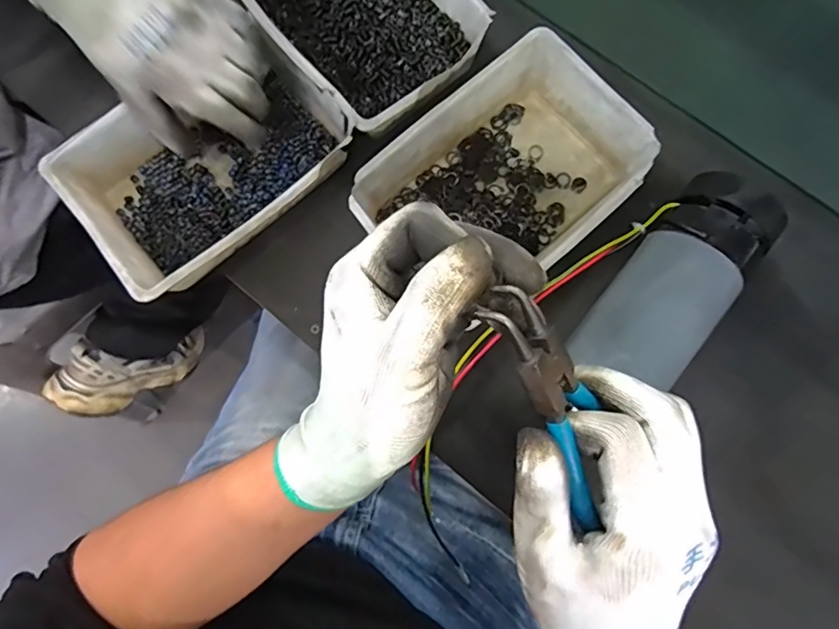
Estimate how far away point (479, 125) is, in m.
0.381
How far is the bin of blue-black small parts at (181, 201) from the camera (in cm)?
41.9
